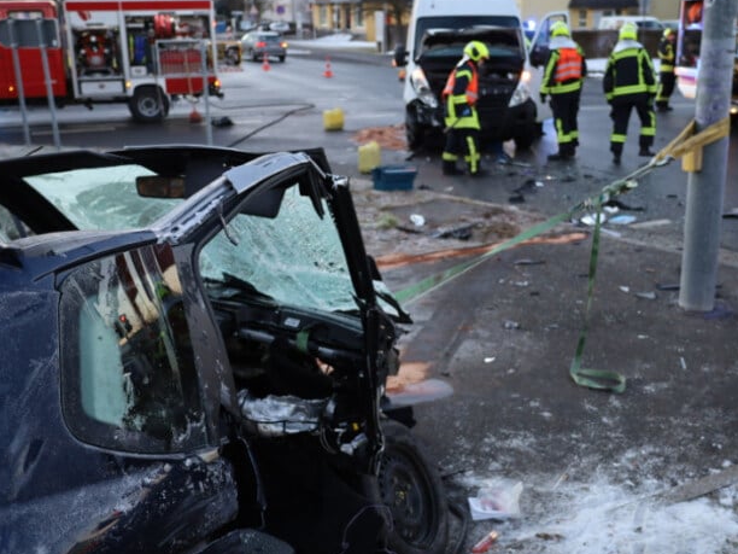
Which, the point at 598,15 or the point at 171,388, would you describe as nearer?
the point at 171,388

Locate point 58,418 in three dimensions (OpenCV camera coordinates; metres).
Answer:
(-0.61, 0.28, 1.74)

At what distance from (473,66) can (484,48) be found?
0.33m

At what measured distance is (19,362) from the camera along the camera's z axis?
1.72m

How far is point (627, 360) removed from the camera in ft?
17.7

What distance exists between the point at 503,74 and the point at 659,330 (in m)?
8.69

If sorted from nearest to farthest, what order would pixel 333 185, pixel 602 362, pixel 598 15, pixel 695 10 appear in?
pixel 333 185 < pixel 602 362 < pixel 695 10 < pixel 598 15

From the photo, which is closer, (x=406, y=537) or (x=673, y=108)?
(x=406, y=537)

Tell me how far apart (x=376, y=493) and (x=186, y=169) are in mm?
1325

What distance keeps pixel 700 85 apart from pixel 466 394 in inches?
109

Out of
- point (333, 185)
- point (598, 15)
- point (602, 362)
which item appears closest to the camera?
point (333, 185)

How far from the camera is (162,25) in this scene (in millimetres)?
19079

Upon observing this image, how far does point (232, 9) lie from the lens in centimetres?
8073

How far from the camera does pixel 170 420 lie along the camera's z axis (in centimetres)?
204

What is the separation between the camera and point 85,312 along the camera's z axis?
1.89 meters

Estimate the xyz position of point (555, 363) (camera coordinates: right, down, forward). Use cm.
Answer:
(116, 54, 535)

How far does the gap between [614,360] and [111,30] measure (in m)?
16.1

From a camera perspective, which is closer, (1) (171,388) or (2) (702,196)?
(1) (171,388)

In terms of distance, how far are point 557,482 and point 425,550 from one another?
38.2 inches

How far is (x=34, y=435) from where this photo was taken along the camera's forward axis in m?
1.69

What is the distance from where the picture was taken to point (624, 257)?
25.2ft

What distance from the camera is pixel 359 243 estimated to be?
324cm

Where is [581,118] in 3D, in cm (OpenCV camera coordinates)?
(456, -338, 1838)
